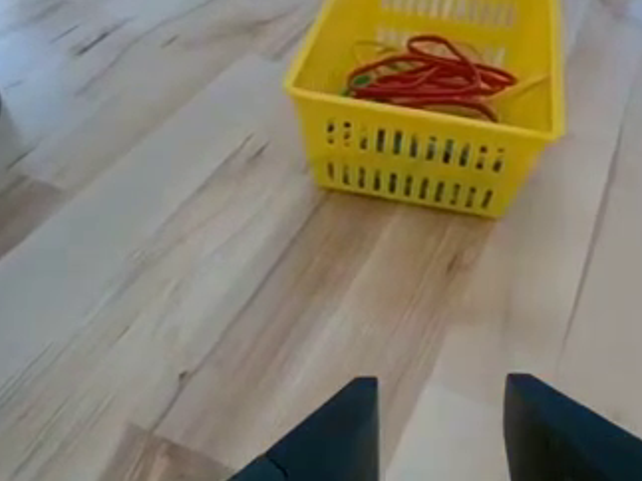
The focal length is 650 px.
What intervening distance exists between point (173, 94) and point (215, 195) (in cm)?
8.9

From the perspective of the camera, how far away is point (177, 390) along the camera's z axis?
227 mm

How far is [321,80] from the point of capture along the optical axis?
1.010 ft

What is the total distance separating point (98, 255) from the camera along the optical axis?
0.274 m

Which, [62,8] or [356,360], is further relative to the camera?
[62,8]

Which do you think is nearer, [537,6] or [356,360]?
[356,360]

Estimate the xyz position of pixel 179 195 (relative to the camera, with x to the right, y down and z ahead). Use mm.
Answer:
(-63, -20, 303)

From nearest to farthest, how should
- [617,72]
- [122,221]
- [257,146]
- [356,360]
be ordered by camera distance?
[356,360], [122,221], [257,146], [617,72]

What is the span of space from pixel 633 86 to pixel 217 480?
34.1cm

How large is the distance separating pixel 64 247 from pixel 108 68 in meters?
0.142

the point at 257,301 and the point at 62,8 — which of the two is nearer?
the point at 257,301

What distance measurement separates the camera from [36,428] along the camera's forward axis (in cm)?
21.7

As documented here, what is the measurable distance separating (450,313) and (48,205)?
180mm

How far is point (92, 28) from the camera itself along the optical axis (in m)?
0.411

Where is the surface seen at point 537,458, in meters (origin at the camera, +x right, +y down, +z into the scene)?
(0.030, 0.030, 0.085)

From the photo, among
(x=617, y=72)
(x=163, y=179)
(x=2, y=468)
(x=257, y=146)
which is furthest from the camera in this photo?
(x=617, y=72)

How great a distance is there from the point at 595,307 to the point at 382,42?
0.671 feet

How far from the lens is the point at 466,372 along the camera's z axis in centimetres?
23.4

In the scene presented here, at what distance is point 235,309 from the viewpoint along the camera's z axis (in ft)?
0.837

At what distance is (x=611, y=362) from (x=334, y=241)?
12.5cm

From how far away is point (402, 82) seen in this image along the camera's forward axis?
341 mm

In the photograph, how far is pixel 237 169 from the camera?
1.042ft

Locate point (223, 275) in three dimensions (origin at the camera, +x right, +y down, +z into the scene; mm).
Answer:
(-39, 15, 267)
